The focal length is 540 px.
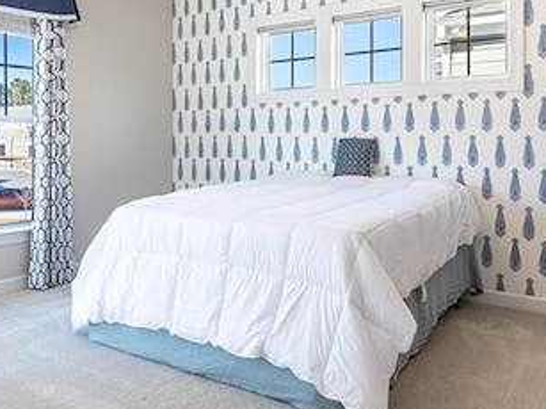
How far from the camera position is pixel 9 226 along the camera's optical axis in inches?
158

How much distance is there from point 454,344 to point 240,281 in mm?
1387

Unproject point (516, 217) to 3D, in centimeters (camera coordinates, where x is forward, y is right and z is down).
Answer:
(372, 159, 7)

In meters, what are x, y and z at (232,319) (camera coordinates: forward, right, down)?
(2.43, -0.19, 0.49)

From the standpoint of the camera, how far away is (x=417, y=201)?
3.00 meters

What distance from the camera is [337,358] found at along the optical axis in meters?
2.19

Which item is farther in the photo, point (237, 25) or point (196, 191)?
point (237, 25)

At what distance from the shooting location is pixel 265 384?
8.00ft

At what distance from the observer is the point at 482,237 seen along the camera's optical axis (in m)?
3.85

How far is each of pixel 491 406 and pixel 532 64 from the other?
221 centimetres

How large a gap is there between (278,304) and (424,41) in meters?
2.51

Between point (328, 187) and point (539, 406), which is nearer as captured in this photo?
point (539, 406)

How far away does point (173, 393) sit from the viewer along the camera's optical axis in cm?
246

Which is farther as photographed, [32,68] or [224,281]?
[32,68]

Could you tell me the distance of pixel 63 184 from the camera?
4.03 metres

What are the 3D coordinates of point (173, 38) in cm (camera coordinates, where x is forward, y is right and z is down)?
(513, -99, -165)

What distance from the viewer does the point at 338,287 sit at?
86.9 inches

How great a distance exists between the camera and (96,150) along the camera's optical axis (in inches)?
175

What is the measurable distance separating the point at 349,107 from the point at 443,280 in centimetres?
161

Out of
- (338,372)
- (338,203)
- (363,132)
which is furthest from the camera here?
(363,132)

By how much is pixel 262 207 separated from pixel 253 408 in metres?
0.93

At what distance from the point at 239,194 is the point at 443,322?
1.48 m

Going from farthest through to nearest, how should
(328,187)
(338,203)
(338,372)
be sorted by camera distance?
(328,187)
(338,203)
(338,372)
